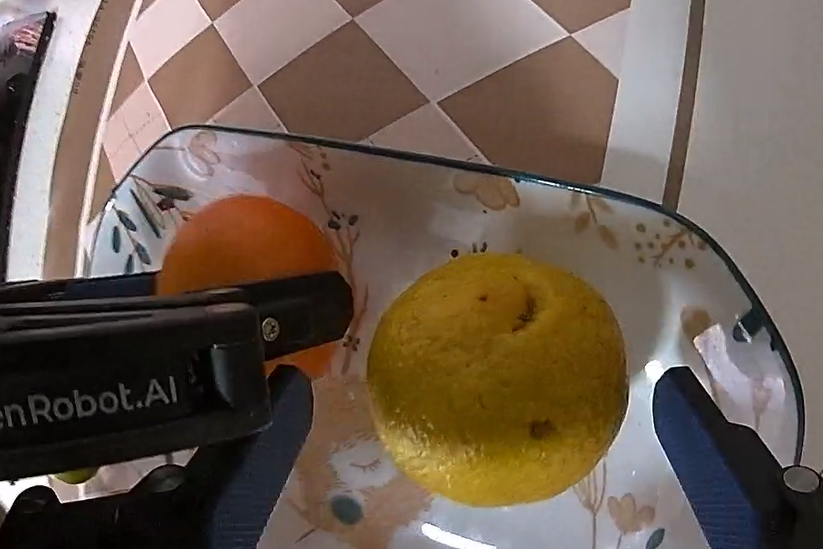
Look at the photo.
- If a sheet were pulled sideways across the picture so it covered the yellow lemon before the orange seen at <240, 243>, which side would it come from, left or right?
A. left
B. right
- B. right
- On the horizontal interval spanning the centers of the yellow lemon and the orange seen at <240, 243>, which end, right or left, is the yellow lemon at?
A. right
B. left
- A. right
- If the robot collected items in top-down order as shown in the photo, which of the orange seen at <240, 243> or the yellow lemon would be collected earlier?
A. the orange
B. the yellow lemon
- A. the orange
